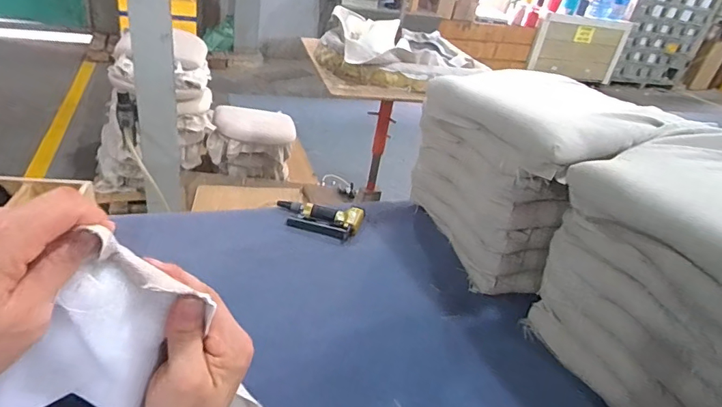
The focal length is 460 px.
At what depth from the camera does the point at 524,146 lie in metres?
0.95

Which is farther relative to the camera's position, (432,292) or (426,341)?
(432,292)

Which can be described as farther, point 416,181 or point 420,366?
point 416,181

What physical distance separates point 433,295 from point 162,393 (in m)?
0.90

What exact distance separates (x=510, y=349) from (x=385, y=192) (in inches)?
46.59

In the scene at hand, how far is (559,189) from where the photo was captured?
1031 mm

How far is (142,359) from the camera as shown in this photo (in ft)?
1.09

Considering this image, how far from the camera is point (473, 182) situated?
112.0 centimetres

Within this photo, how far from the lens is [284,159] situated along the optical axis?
2.63 meters

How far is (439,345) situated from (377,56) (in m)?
0.97

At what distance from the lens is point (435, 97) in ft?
3.88

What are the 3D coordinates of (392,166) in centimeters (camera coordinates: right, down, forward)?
(14.0, -16.1, 204.9)

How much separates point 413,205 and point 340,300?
471 mm

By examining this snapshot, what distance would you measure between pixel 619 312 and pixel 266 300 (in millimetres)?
740

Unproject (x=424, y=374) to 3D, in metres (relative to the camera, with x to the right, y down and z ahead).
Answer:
(0.131, 0.350, 0.950)

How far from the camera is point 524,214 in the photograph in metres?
1.08

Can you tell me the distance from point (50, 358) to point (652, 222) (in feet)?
2.77

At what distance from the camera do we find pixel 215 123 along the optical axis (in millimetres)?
2556

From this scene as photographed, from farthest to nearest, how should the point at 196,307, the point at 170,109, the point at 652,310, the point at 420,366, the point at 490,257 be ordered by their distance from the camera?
the point at 170,109 → the point at 490,257 → the point at 420,366 → the point at 652,310 → the point at 196,307

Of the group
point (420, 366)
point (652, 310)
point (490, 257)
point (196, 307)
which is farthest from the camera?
point (490, 257)

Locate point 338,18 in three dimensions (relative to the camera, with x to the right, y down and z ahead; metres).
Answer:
(-0.086, -0.717, 1.795)

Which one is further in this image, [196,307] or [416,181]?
[416,181]

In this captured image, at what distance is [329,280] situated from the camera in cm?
116.2
